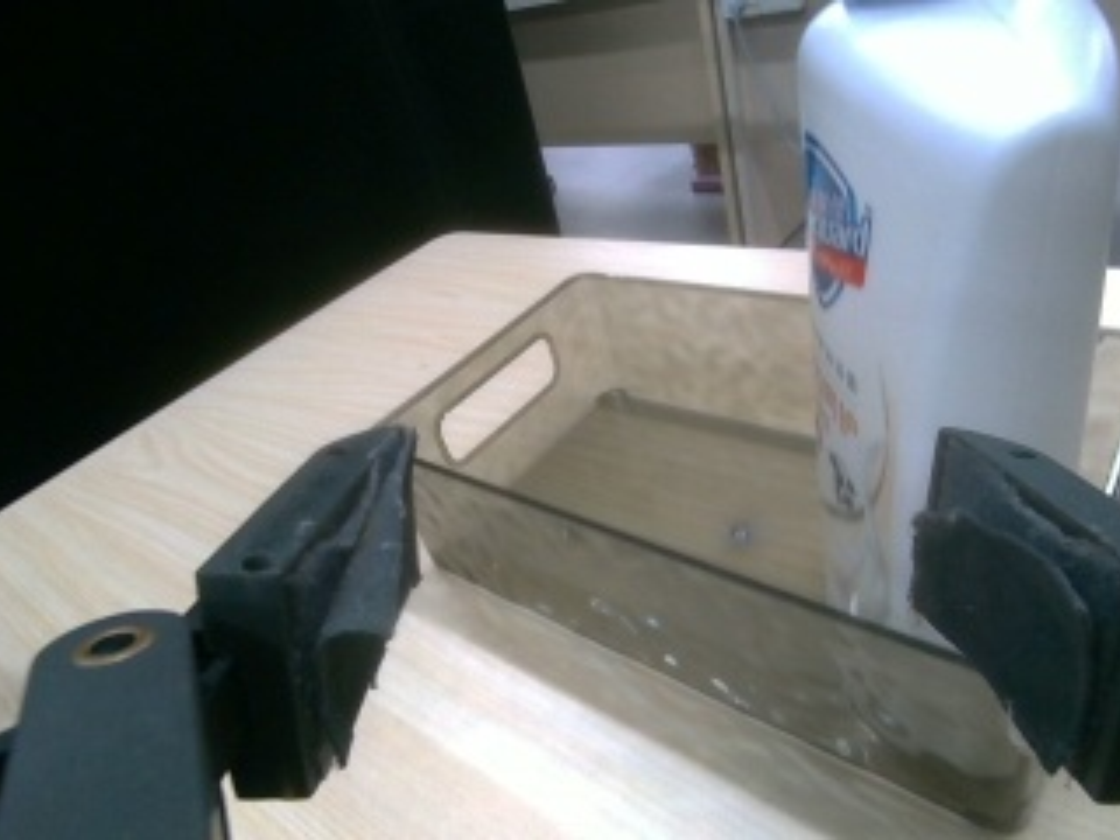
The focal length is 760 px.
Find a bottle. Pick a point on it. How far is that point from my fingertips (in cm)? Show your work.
Where the fingertips would meet: pixel (657, 464), depth ≈ 11.2 cm
Bottle: pixel (960, 96), depth ≈ 12.5 cm
Forward = object depth - fingertip depth = 12.5 - 11.2 = 1.3 cm
Right of the fingertips ≈ 5.1 cm
Down from the fingertips ≈ -6.0 cm
Total distance = √(forward² + right² + down²) = √(1.3² + 5.1² + (-6.0)²) = 8.0 cm
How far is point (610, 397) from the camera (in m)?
0.434
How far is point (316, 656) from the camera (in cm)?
7.1
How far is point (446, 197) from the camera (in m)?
1.584
